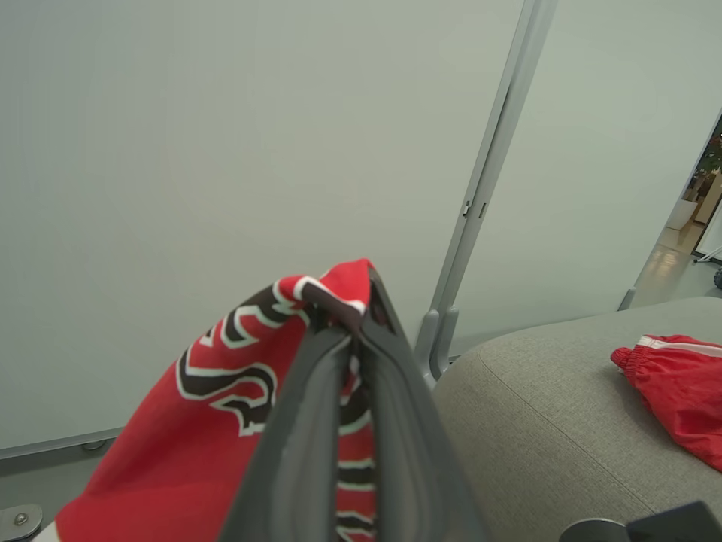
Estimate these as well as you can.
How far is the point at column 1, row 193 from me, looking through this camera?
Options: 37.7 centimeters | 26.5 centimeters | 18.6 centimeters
37.7 centimeters
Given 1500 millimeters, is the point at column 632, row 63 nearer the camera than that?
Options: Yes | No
Yes
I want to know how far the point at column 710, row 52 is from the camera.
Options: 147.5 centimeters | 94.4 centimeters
94.4 centimeters
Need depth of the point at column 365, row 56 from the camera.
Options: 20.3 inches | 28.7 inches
20.3 inches
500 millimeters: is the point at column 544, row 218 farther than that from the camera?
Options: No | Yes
Yes
